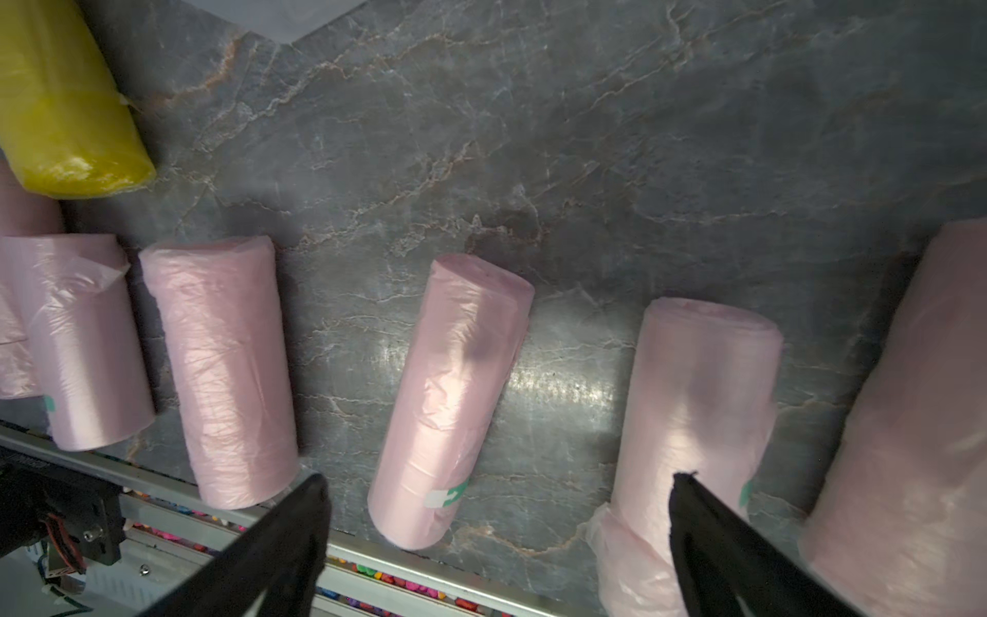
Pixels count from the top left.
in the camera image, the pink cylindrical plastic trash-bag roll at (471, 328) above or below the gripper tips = above
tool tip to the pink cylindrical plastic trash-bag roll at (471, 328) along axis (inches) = 2.3
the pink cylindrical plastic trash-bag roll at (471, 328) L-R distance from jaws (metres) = left by 0.011
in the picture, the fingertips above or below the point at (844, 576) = above
